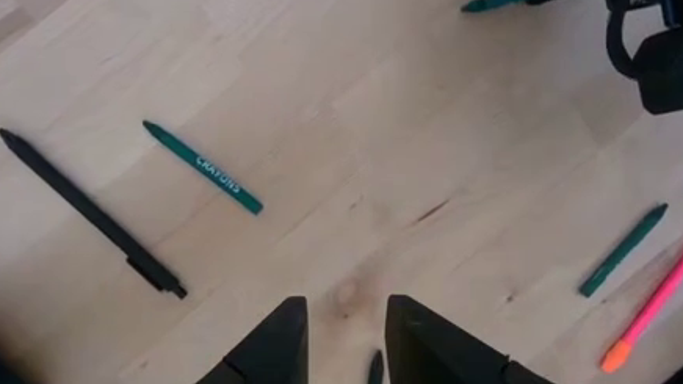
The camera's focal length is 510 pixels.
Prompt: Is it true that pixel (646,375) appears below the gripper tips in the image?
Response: yes

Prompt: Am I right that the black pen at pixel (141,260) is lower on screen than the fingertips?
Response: no

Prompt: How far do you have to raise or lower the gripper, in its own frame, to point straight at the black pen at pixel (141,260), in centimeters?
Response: down 6.9 centimeters

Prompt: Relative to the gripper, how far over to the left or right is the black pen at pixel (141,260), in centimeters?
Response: left 10.9 centimeters

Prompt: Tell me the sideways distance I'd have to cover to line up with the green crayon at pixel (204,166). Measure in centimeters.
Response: left 6.9 centimeters

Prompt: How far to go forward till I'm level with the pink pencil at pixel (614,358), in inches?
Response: around 9.1 inches

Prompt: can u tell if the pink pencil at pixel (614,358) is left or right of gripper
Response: right

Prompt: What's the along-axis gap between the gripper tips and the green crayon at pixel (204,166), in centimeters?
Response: around 21.6 centimeters

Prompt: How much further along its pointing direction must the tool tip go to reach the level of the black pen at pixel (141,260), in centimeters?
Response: around 19.9 centimeters

